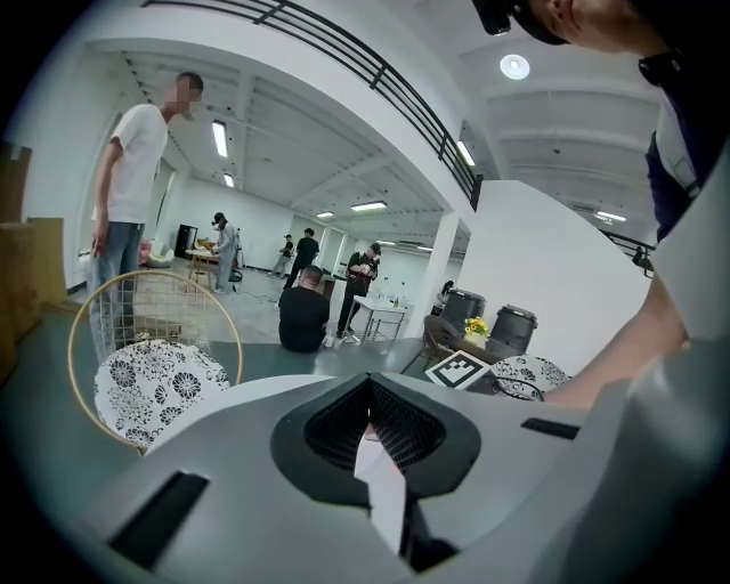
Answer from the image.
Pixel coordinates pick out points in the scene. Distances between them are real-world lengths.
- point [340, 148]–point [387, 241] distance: 15 ft
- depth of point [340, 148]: 7 ft
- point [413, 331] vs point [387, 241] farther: point [387, 241]
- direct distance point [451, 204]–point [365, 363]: 9 ft
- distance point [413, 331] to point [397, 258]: 16 ft
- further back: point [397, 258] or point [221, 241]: point [397, 258]
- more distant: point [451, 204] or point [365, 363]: point [451, 204]
